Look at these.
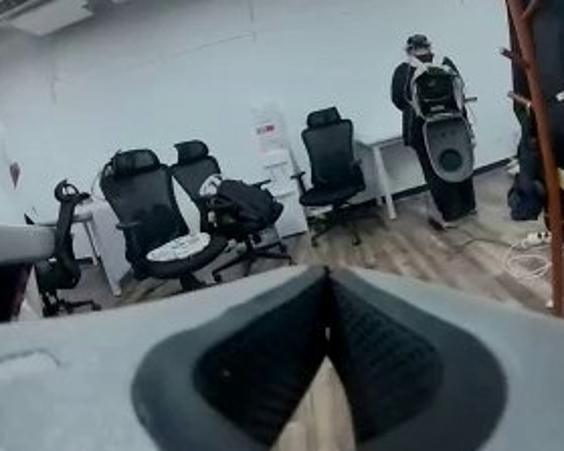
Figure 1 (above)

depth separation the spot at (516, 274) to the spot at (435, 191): 78 cm
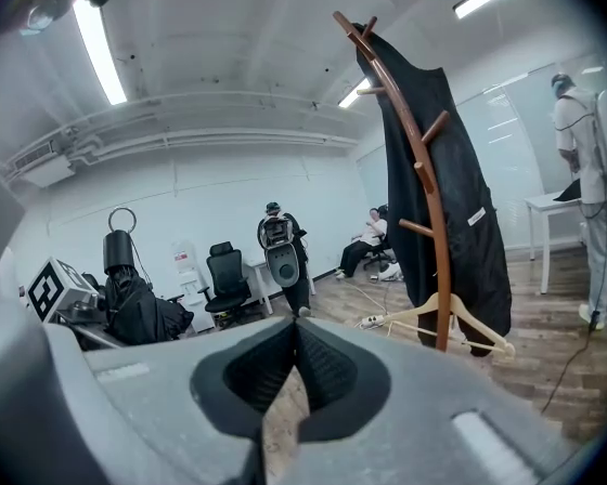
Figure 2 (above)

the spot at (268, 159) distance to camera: 296 cm
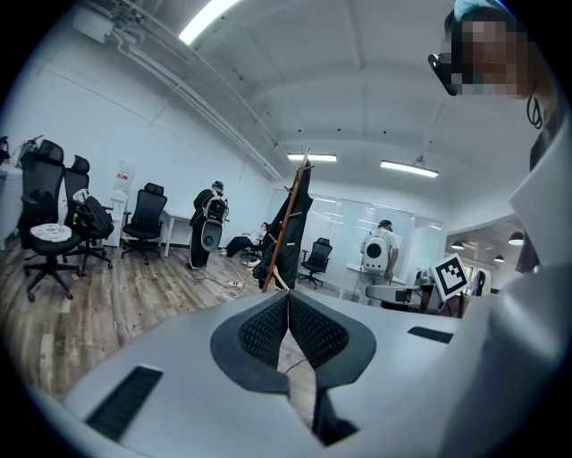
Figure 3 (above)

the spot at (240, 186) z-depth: 375 cm
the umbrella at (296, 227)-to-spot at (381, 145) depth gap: 164 cm
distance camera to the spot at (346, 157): 364 cm
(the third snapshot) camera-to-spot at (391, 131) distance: 231 cm
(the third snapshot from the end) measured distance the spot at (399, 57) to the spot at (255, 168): 200 cm
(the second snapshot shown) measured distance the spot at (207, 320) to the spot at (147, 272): 115 cm
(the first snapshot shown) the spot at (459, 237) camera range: 207 cm
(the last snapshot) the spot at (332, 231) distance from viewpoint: 377 cm
